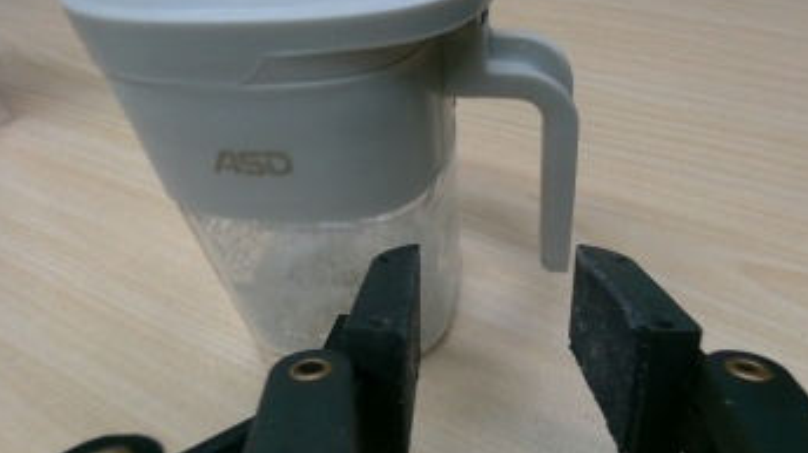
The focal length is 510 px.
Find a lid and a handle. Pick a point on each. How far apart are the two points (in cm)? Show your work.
Lid: pixel (182, 17), depth ≈ 8.5 cm
Handle: pixel (503, 64), depth ≈ 11.8 cm
Difference in the image plane ≈ 5.8 cm
Depth difference = 11.8 − 8.5 = 3.3 cm
Distance = √(difference in the image plane² + depth difference²) = √(5.8² + 3.3²) = 6.7 cm
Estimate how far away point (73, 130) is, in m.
0.28
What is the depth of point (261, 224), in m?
0.12
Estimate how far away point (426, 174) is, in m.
0.13
